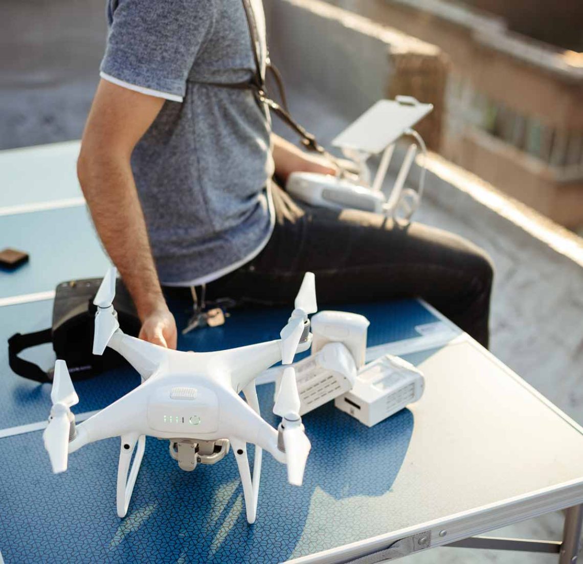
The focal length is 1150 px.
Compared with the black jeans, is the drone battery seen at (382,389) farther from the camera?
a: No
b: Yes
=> a
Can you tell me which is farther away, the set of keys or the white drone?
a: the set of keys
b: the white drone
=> a
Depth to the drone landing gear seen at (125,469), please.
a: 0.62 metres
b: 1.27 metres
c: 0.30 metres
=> b
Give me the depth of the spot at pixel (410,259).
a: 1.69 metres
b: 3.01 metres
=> a
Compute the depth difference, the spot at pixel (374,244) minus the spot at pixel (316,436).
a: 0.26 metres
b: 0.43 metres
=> a
